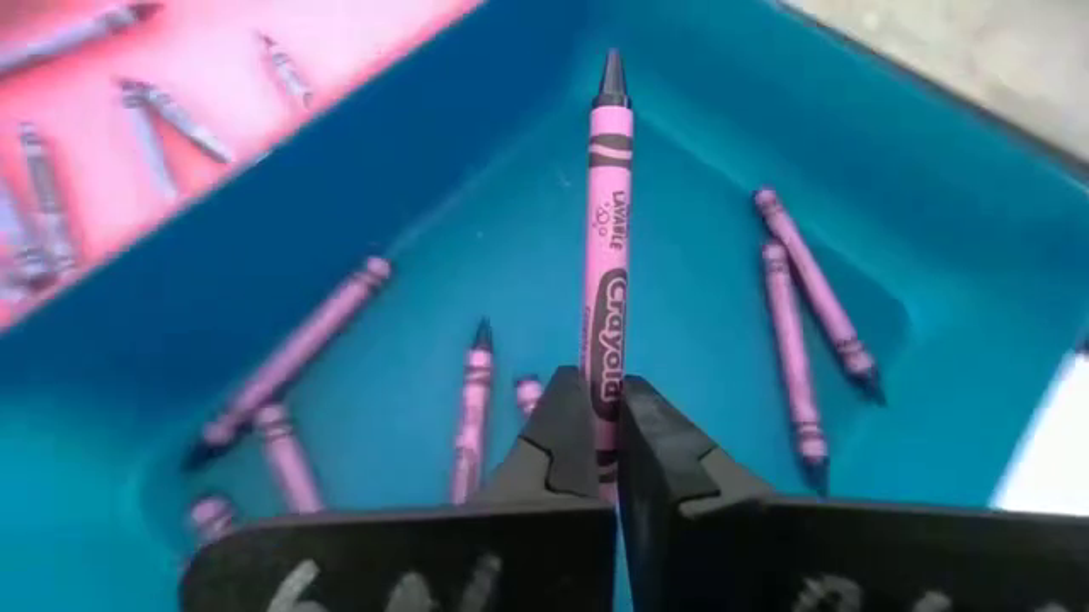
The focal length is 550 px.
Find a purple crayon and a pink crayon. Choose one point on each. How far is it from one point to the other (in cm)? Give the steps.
Purple crayon: at (776, 264), depth ≈ 19.9 cm
Pink crayon: at (330, 317), depth ≈ 18.4 cm
Difference across the image ≈ 15.7 cm
Depth difference = 19.9 - 18.4 = 1.5 cm
Straight-line distance = √(difference across the image² + depth difference²) = √(15.7² + 1.5²) = 15.8 cm
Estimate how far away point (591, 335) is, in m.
0.10
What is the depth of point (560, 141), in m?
0.22
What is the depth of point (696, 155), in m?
0.23
